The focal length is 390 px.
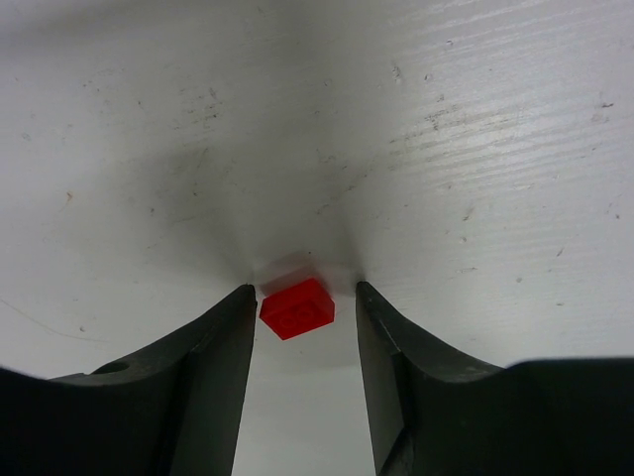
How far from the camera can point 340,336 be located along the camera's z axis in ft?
0.548

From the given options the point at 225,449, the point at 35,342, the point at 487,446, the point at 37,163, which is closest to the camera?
the point at 487,446

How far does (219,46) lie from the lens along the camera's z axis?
0.100m

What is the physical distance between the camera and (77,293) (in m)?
0.160

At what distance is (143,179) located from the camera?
0.412 feet

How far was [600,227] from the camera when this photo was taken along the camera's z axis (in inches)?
4.99

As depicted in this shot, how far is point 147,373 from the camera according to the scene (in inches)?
2.72

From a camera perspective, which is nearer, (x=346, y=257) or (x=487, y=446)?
(x=487, y=446)

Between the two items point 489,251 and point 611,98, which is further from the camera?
point 489,251

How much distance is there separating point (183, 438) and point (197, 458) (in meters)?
0.012

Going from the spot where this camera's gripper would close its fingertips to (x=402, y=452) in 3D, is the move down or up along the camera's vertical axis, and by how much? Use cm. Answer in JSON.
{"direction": "down", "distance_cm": 1.9}

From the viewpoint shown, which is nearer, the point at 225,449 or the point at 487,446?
the point at 487,446

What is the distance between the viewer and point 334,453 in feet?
0.763

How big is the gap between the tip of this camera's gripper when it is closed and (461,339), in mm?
70

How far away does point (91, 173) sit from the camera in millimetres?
125

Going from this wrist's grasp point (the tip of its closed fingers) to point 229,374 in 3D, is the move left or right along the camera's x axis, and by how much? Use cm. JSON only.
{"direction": "left", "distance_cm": 1.9}

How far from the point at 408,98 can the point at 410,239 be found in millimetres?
48

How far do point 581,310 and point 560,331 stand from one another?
0.51 inches

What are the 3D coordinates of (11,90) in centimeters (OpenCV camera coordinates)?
(-8.8, -4.3, 11.1)

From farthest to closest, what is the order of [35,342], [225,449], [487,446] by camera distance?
[35,342]
[225,449]
[487,446]

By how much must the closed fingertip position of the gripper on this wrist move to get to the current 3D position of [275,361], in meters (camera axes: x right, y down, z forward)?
(-0.015, 0.036, 0.031)

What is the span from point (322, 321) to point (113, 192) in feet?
0.278

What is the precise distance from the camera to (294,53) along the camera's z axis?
0.100m

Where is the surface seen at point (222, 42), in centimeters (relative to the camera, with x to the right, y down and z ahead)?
(-2.5, -5.1, 10.0)

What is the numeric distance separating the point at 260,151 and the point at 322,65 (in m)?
0.031

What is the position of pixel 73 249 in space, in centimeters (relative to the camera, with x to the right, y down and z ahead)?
(-9.2, 0.3, 14.6)

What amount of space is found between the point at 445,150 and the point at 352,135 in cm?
2.8
